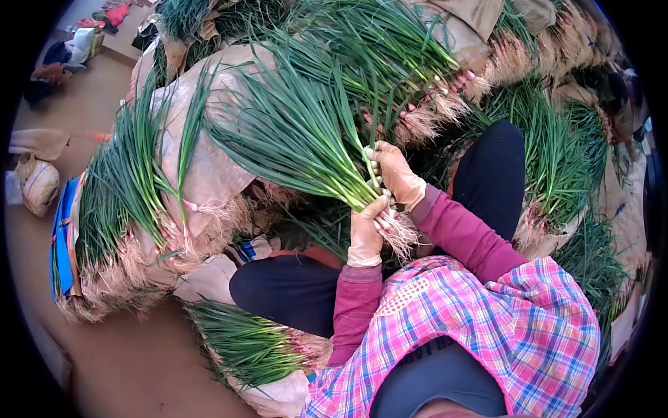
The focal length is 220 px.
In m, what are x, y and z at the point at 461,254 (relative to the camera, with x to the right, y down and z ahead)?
(0.242, 0.088, 0.352)

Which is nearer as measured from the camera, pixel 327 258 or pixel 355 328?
pixel 355 328

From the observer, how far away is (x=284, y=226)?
72.9 cm

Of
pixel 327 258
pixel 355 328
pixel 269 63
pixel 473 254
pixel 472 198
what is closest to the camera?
pixel 473 254

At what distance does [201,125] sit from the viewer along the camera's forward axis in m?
0.48

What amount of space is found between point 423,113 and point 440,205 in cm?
26.3

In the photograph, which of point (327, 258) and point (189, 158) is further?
point (327, 258)

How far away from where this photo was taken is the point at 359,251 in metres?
0.39

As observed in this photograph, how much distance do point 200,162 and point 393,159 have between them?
468 millimetres

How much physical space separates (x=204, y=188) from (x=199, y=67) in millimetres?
438

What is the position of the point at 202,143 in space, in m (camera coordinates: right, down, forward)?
(-0.353, -0.172, 0.481)

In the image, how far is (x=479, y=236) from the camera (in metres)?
0.32

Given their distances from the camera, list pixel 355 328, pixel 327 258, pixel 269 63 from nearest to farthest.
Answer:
pixel 355 328 → pixel 269 63 → pixel 327 258

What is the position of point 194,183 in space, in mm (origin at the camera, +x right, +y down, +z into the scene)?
(-352, -61, 458)

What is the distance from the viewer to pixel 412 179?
375 millimetres

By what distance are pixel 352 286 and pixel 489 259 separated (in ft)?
0.84

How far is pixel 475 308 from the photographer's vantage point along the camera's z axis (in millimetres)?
210

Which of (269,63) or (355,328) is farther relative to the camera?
(269,63)

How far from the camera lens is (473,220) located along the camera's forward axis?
13.38 inches

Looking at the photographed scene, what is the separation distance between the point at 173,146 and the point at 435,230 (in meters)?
0.66

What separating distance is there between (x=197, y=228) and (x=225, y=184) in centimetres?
13.4

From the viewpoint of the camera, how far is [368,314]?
0.38 metres

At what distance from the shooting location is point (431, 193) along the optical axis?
0.37m
